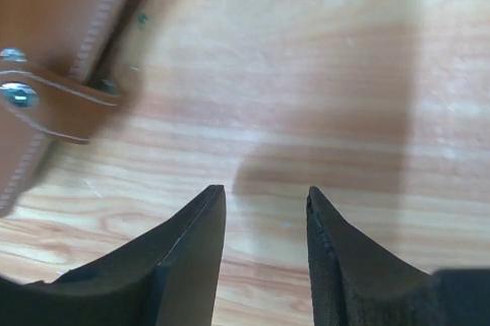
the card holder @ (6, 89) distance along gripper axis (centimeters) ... 1.5
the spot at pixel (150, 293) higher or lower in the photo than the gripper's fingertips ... lower
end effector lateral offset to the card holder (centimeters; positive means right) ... -7.6
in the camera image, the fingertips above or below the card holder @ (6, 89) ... below
